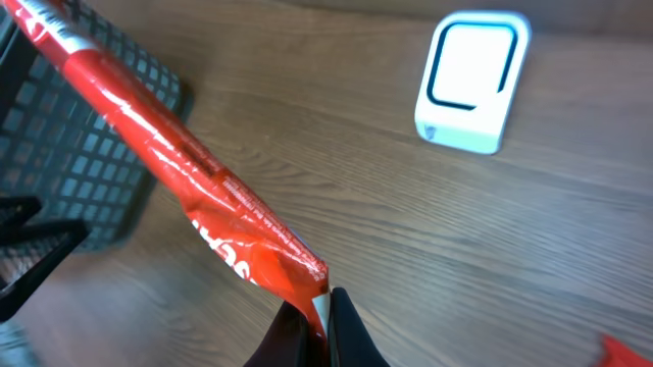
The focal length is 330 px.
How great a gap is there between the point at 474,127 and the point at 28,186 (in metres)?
0.557

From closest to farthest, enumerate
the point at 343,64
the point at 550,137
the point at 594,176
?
the point at 594,176
the point at 550,137
the point at 343,64

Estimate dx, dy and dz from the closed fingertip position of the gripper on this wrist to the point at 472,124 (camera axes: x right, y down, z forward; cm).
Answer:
(15.0, -9.2, 23.6)

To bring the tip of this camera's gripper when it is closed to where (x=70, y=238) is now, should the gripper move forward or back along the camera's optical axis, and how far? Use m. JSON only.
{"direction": "forward", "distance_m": 0.168}

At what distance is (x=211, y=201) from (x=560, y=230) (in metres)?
0.365

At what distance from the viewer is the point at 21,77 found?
390 mm

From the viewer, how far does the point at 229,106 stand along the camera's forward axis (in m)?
0.580

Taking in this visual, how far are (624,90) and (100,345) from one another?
83.5 centimetres

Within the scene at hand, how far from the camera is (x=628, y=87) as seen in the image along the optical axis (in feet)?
1.083

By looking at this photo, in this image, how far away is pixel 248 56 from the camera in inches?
23.21

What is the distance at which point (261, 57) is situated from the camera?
57.4 cm

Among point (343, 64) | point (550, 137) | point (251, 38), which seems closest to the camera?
point (550, 137)

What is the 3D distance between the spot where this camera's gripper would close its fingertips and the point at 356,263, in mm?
325

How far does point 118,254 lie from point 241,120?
1.142 feet

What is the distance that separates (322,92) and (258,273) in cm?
45.1

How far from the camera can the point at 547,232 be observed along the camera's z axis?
33.1cm

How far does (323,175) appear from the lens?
461 mm

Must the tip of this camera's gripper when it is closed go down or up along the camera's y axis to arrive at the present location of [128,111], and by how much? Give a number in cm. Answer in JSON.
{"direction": "up", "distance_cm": 5.1}

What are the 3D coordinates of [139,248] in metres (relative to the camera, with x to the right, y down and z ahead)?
(-0.333, 0.120, 0.595)

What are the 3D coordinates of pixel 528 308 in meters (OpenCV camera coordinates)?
(0.201, 0.124, 0.322)

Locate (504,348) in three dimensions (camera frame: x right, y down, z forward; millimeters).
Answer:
(178, 164, 323)

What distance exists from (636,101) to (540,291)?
21.0 cm

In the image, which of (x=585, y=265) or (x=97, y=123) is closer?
(x=585, y=265)

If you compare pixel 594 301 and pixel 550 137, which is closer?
pixel 594 301

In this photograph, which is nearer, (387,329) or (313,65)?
(387,329)

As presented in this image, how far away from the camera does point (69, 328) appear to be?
62.9 cm

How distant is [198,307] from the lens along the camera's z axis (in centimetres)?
50.4
